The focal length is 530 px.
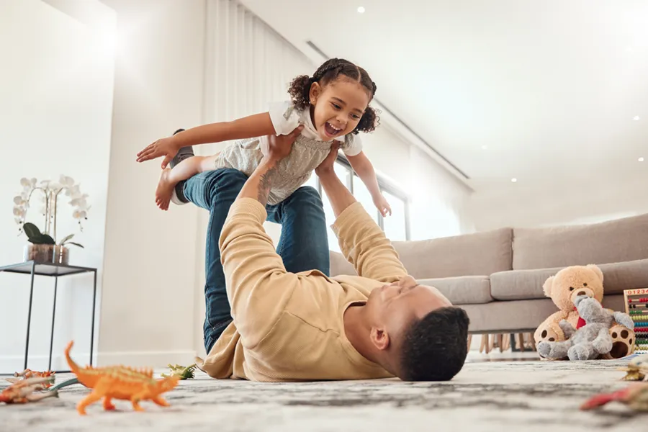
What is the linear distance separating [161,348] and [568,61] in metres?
4.49

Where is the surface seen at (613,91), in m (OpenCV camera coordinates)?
(3.12, -1.34, 5.68)

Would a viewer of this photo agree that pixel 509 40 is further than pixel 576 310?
Yes

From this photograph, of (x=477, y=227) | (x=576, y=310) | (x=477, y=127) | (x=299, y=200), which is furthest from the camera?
(x=477, y=227)

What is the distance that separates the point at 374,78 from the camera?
538 centimetres

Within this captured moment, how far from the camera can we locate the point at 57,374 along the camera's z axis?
2.43 meters

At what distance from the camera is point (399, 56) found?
496 cm

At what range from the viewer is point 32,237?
2.60m

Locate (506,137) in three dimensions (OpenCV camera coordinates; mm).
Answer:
(2355, -1008, 6797)

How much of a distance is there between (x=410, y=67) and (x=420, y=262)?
6.82ft

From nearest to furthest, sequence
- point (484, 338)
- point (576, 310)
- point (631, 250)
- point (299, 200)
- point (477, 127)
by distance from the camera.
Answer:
point (299, 200), point (576, 310), point (631, 250), point (484, 338), point (477, 127)

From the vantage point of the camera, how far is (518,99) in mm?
5805

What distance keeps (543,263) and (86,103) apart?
3.15m

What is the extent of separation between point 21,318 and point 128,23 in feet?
5.99

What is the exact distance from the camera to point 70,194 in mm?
2734

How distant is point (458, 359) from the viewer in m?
0.92

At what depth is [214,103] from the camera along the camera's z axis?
368 cm

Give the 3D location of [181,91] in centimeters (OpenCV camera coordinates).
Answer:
(-95, -82, 349)

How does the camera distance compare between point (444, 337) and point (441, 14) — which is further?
point (441, 14)

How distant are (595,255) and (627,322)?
1.03 metres

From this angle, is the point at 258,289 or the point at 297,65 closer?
the point at 258,289

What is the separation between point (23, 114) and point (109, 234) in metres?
1.02

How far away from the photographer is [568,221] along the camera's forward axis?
8.98 m
